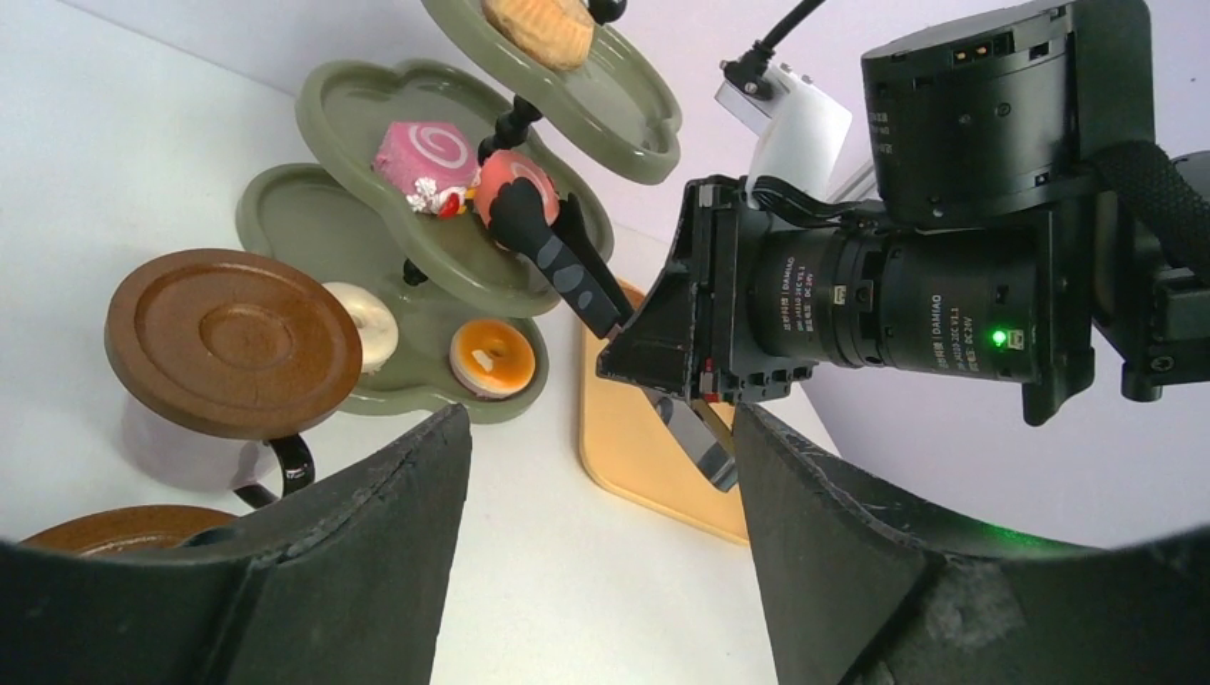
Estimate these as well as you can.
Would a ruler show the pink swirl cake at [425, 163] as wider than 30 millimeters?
Yes
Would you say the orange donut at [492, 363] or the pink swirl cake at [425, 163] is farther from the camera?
The orange donut
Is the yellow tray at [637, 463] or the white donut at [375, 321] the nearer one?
The white donut
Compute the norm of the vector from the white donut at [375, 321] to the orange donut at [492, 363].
94 millimeters
